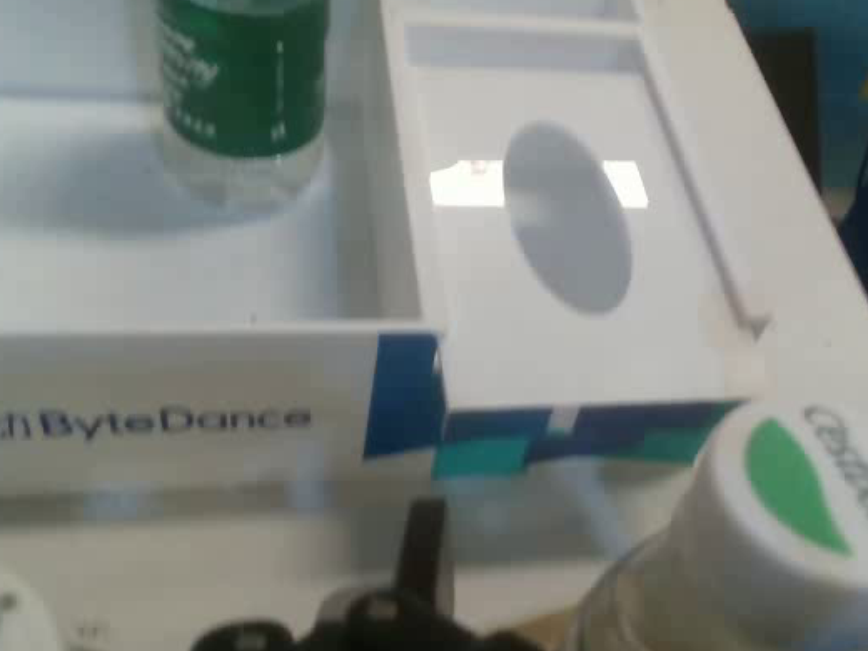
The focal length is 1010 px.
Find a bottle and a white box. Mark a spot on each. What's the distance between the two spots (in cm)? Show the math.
Bottle: pixel (244, 9), depth ≈ 33.0 cm
White box: pixel (508, 281), depth ≈ 30.6 cm
Gap across the image ≈ 12.3 cm
Depth gap = 33.0 − 30.6 = 2.4 cm
Straight-line distance = √(gap across the image² + depth gap²) = √(12.3² + 2.4²) = 12.5 cm
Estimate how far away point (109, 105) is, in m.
0.428
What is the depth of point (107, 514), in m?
0.316
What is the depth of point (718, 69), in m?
0.535
